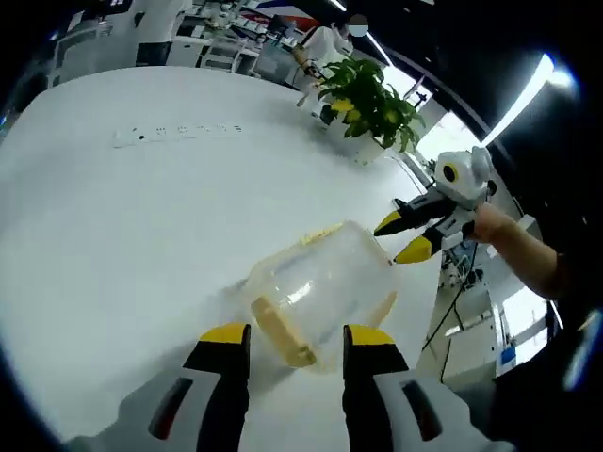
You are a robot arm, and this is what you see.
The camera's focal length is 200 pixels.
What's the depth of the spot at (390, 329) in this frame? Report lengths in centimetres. 28.3 cm.
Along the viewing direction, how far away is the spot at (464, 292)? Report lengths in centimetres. 293.4 cm.
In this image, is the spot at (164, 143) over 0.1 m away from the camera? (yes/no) Yes.
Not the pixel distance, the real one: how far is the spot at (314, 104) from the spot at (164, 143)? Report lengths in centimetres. 66.6 cm.
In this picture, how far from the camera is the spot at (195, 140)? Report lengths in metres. 0.286 m.
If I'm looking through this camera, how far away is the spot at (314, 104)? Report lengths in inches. 27.9 in.
